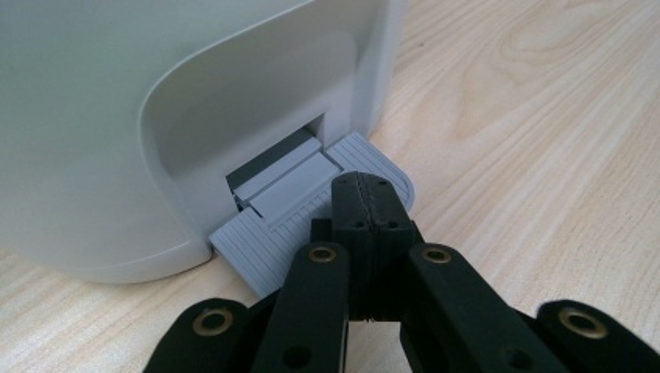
> Which one's further back, the surface at 410,327 or the grey foot pedal located at 279,233?
grey foot pedal located at 279,233
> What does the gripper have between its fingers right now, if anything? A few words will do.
Nothing, the fingers look closed
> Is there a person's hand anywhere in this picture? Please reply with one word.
No
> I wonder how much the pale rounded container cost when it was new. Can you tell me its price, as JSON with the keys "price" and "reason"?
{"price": null, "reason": "The photo doesn't show what it cost."}
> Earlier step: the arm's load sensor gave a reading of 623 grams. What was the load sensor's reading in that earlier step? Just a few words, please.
623 grams
